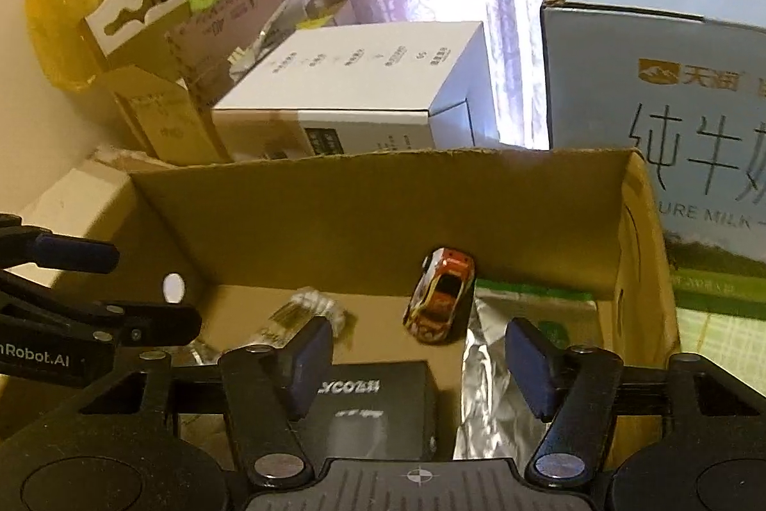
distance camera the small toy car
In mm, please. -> 280 mm
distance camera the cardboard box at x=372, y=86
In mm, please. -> 302 mm
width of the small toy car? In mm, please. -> 27 mm
